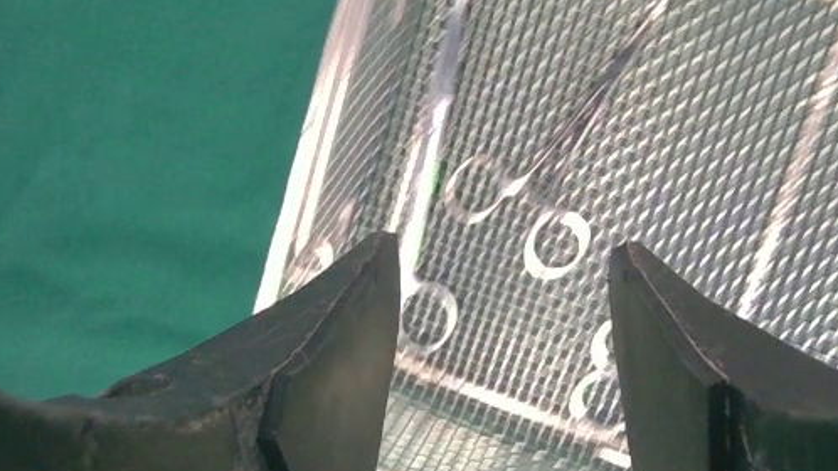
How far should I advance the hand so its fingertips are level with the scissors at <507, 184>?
11.5 cm.
